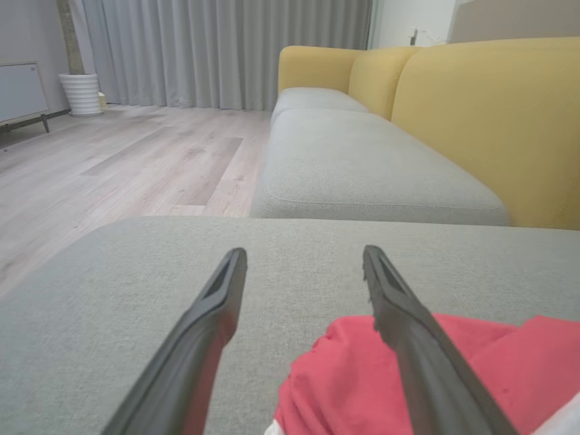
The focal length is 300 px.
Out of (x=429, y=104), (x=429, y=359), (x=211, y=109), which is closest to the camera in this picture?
(x=429, y=359)

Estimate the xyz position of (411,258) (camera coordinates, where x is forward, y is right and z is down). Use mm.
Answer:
(339, 142, 49)

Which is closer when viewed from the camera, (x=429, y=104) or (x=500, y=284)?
(x=500, y=284)

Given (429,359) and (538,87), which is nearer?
(429,359)

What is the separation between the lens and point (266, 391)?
19.8cm

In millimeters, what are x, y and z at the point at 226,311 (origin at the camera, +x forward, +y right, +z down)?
(79, -17, 25)

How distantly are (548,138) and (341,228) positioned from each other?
0.518 meters

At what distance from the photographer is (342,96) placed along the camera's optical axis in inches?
85.44

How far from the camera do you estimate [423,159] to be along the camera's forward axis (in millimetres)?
784

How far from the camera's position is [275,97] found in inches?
140.67

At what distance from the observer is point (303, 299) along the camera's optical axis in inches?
10.83

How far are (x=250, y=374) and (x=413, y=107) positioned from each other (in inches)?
52.33

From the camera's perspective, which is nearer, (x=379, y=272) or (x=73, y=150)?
(x=379, y=272)

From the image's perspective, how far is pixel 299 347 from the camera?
22.9 cm

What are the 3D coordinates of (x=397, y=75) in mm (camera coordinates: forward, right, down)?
(1496, 546, -725)

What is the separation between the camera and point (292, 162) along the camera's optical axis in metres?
0.733

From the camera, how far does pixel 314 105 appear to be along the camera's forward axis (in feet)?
5.416

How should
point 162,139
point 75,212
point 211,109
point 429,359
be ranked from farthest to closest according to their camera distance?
1. point 211,109
2. point 162,139
3. point 75,212
4. point 429,359

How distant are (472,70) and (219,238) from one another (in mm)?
935

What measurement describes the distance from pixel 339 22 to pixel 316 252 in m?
3.663

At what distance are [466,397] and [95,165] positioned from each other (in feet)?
6.676

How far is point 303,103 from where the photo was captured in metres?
1.687

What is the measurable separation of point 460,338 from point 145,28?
411.1 cm
